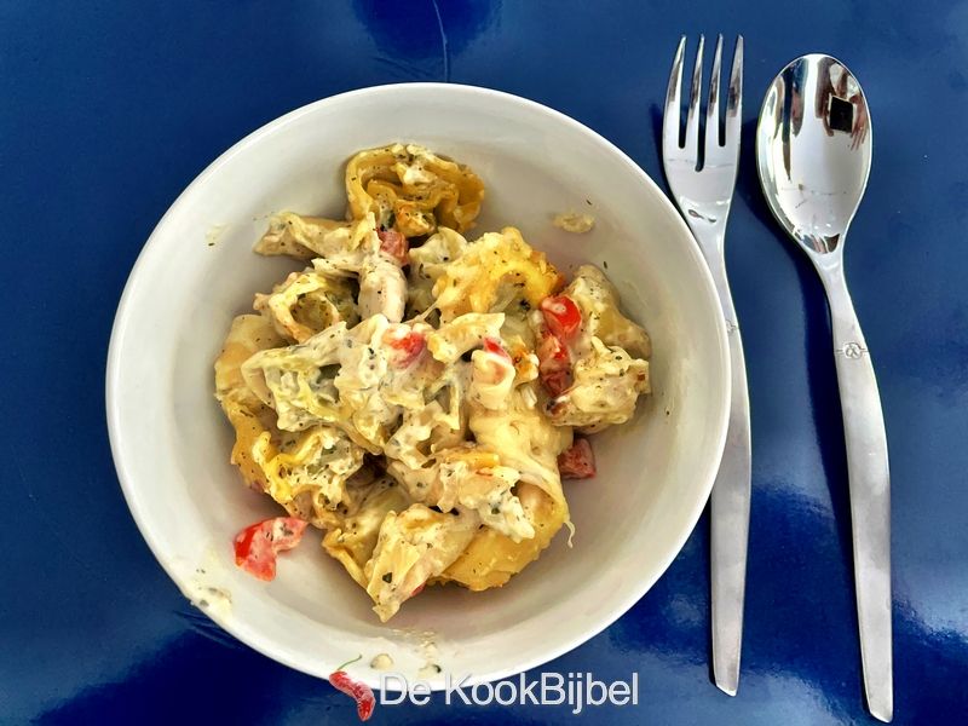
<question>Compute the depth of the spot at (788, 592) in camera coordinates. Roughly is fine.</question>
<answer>Around 39 centimeters.</answer>
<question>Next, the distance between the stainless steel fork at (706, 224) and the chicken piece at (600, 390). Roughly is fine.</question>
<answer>Around 8 centimeters, point to point.</answer>
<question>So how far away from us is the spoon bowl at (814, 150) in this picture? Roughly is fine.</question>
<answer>Estimated at 40 centimeters.</answer>
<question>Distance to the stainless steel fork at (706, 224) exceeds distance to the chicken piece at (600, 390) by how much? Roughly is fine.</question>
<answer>The stainless steel fork at (706, 224) is 5 centimeters farther back.</answer>
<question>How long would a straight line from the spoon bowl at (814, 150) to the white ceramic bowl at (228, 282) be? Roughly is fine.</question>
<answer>Close to 18 centimeters.</answer>
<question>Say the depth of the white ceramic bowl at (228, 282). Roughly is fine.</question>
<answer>The camera is 37 centimeters from the white ceramic bowl at (228, 282).</answer>
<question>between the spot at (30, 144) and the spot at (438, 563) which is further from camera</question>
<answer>My answer is the spot at (30, 144).</answer>
